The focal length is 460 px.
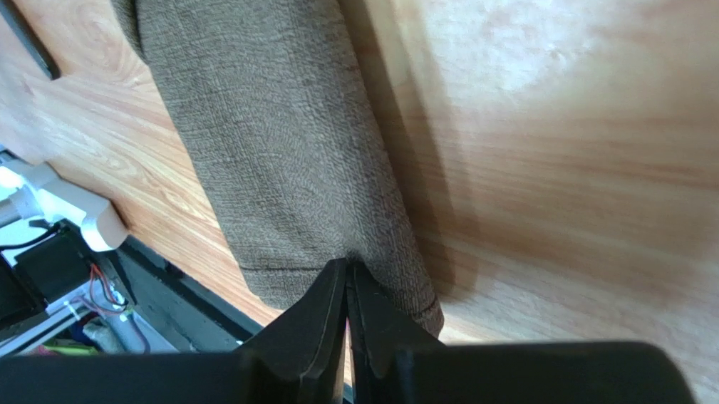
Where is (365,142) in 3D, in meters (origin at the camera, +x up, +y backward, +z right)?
(0.015, -0.121, 0.002)

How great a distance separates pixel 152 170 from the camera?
0.257 metres

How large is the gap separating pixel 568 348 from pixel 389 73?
0.088 m

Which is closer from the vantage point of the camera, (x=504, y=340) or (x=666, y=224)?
(x=666, y=224)

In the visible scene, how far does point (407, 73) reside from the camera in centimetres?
10.8

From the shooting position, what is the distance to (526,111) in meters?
0.093

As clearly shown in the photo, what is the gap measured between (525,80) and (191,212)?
205mm

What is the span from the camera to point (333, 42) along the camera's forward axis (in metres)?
0.113

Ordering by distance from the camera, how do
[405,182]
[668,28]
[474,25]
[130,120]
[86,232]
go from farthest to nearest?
[86,232] → [130,120] → [405,182] → [474,25] → [668,28]

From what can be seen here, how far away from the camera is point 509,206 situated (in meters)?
0.108

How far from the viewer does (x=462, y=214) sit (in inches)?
4.68

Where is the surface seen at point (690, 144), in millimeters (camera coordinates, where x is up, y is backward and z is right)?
(9, -77, 55)

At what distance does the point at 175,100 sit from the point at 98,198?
244mm

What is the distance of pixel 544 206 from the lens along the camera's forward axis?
0.102m

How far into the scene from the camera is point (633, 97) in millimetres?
79

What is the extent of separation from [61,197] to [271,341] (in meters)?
0.398

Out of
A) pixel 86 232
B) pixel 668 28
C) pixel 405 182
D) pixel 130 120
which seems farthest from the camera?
pixel 86 232

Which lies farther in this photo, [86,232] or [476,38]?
[86,232]

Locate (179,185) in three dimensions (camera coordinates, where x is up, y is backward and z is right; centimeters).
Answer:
(0.9, -24.2, -9.5)

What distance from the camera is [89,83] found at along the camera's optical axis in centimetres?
25.5

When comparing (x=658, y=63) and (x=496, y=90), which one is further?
(x=496, y=90)

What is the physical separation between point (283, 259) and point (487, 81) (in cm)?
11.5
